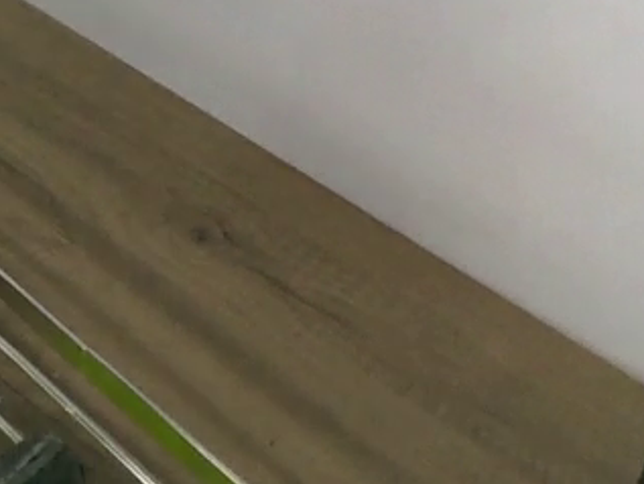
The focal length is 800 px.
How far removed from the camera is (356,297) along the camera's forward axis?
44.5cm

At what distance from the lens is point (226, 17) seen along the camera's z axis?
49.3 centimetres

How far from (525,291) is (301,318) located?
5.32 inches

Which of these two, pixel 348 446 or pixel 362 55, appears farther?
pixel 362 55

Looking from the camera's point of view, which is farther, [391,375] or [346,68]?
[346,68]

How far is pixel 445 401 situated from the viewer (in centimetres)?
40.5

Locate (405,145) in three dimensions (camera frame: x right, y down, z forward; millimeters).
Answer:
(49, -57, 462)

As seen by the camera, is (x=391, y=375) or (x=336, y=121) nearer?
(x=391, y=375)

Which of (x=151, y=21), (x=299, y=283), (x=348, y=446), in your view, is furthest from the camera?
(x=151, y=21)

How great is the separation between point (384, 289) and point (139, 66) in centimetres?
25.0

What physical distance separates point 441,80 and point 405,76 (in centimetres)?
2.3

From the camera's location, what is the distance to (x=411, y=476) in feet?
1.212

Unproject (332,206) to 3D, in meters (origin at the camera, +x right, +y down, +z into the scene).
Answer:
(0.007, -0.023, 0.497)

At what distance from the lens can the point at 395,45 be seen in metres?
0.433

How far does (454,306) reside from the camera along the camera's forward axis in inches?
17.91

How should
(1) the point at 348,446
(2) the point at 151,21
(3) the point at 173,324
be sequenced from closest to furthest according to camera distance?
(1) the point at 348,446 → (3) the point at 173,324 → (2) the point at 151,21

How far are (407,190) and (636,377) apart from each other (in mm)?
169

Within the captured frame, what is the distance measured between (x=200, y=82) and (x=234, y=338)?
0.206m

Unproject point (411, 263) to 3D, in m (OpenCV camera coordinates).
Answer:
(0.054, 0.012, 0.474)

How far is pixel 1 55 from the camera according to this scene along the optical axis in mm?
542

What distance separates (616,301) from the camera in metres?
0.430

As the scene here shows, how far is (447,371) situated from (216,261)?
0.457 ft

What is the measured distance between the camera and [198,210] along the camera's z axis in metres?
0.471
